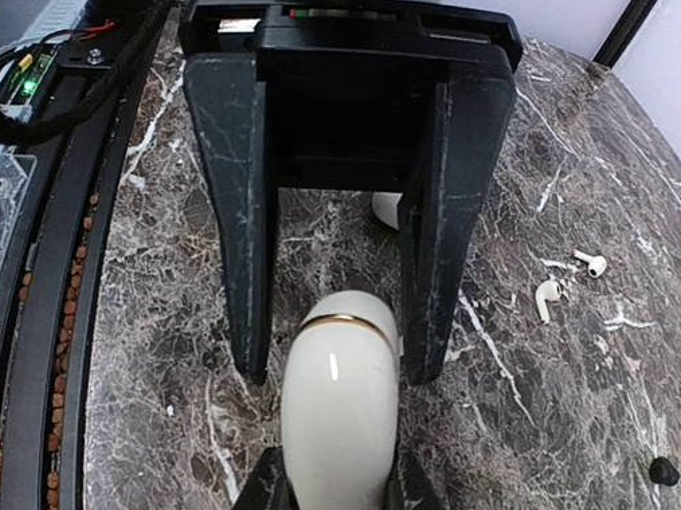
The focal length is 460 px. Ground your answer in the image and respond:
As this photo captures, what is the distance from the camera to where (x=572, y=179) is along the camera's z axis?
1.341ft

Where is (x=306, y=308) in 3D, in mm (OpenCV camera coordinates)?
(-18, 29, 252)

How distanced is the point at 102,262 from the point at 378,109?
182 millimetres

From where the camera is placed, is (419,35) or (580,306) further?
(580,306)

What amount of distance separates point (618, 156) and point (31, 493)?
2.003 feet

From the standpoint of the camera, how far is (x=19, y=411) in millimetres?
173

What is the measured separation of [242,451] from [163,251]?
0.386ft

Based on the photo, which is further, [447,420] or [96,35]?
[96,35]

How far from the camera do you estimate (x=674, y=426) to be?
272 millimetres

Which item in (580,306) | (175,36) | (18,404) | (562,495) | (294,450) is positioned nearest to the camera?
(294,450)

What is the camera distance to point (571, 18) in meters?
0.650

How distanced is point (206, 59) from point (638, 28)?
849 millimetres

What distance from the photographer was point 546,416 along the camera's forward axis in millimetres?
251

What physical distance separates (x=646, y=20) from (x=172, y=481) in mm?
907

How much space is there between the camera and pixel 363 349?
81 millimetres

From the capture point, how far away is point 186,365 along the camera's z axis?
0.213 meters

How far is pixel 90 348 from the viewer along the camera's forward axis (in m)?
0.204

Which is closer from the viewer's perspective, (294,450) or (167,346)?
(294,450)

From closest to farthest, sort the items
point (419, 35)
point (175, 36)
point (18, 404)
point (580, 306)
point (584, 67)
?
point (419, 35), point (18, 404), point (580, 306), point (175, 36), point (584, 67)

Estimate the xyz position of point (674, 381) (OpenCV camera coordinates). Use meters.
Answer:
(0.271, 0.106, 0.297)

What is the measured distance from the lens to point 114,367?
20.1 cm

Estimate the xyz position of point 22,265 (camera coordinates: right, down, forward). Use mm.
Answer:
(-177, 7, 214)
